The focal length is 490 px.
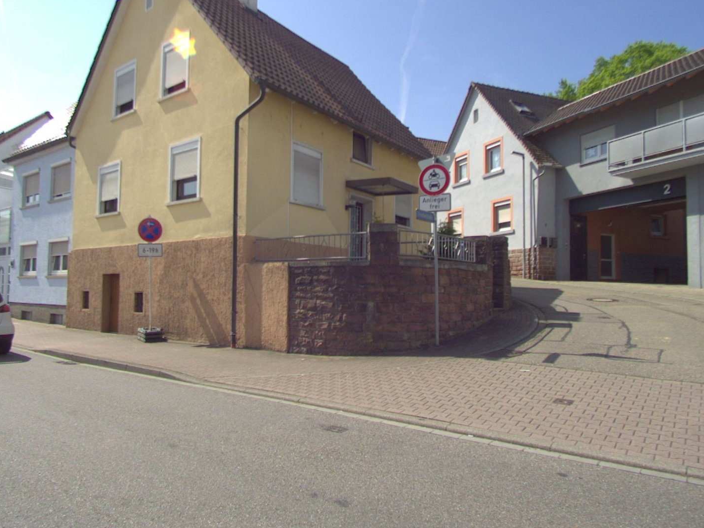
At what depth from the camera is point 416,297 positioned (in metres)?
8.96

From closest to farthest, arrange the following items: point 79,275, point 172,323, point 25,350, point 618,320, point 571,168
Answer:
point 25,350 < point 618,320 < point 172,323 < point 79,275 < point 571,168

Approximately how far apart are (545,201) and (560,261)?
8.13 ft

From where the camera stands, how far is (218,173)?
1103 cm

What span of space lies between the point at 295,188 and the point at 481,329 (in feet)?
17.0

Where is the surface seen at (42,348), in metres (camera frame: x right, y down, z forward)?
(-6.97, 1.85, 10.66)

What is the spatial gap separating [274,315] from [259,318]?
45 centimetres

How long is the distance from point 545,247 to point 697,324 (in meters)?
11.0

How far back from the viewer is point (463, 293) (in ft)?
32.0

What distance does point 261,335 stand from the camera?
9977 mm

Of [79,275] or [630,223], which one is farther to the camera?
[630,223]

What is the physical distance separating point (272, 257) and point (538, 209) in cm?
1400

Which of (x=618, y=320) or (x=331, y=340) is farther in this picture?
(x=618, y=320)

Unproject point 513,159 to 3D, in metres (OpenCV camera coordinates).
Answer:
(7.10, -4.50, 22.47)

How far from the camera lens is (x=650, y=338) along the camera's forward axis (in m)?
9.03

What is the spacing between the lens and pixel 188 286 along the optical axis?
11424 millimetres

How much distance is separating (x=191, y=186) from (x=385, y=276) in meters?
6.09

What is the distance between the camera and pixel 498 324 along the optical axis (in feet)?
35.3

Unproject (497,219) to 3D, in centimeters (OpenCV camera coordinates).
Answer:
(670, -200, 2349)

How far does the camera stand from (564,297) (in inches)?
593

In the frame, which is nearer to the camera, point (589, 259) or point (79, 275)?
point (79, 275)

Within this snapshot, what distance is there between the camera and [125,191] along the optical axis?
43.5ft

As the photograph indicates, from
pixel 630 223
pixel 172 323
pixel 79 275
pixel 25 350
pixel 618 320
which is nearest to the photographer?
pixel 25 350
